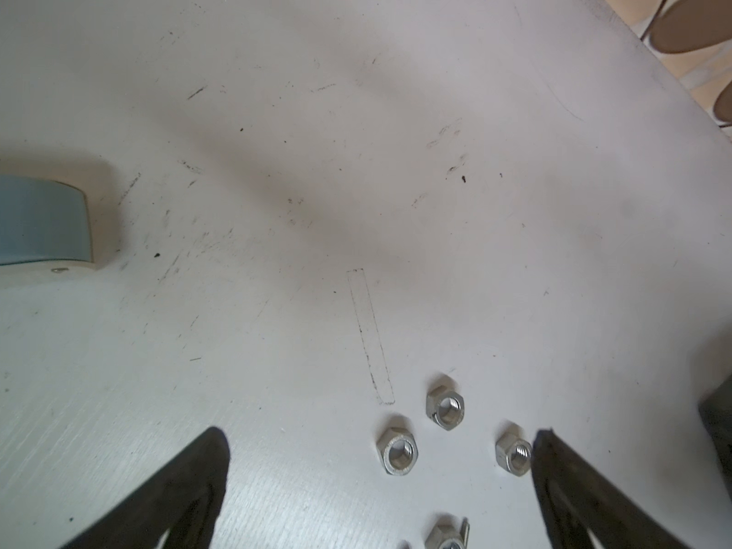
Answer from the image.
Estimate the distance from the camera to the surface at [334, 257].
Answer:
21.1 centimeters
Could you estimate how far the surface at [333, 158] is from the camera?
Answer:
21.9 centimeters
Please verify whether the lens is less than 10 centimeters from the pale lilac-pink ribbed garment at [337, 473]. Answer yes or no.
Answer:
can't see any pale lilac-pink ribbed garment
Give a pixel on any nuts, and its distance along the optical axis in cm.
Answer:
[444, 408], 21.8 centimeters
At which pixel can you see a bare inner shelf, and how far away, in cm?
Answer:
no bare inner shelf in this image
